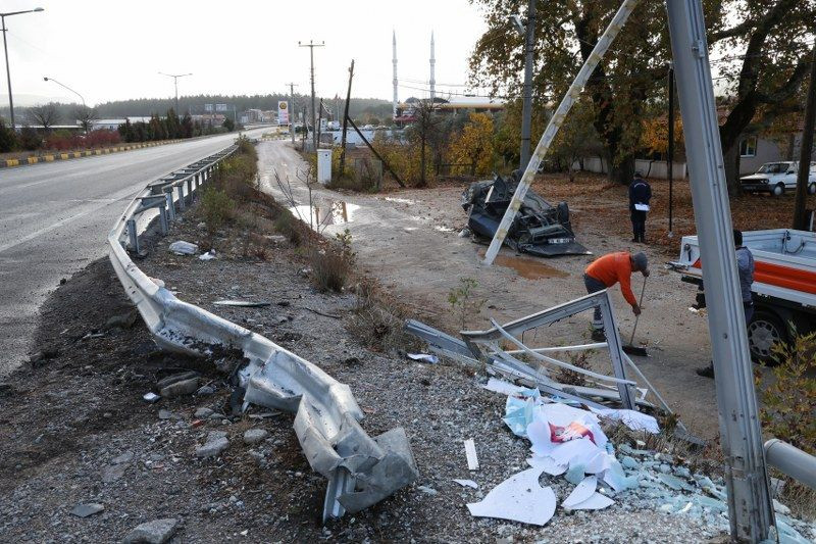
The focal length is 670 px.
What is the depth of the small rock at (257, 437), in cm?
363.5
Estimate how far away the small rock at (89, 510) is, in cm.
311.3
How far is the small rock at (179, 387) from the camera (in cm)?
435.2
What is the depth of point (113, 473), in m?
3.45
